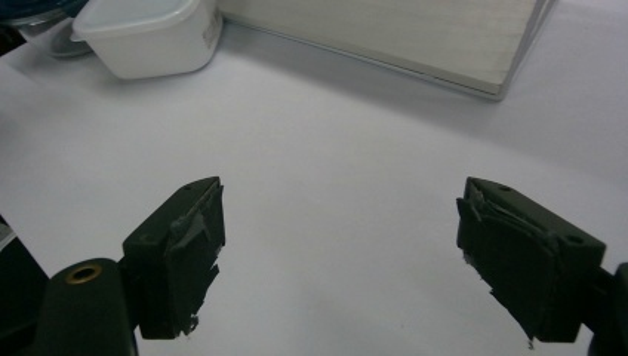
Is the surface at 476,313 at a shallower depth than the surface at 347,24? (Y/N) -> Y
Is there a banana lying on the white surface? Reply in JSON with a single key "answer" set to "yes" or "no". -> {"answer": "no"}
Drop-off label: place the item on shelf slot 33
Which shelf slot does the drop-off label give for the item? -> Slot 33
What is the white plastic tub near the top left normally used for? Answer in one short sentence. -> It is normally used for storing food or other small items.
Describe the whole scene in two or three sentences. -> Two dark, worn gripper fingers reach in from the left and right over a mostly empty white surface. At the top left is a white plastic container, and a flat, pale panel with a light edge lies along the top. Part of a dark bluish object shows in the top left corner.
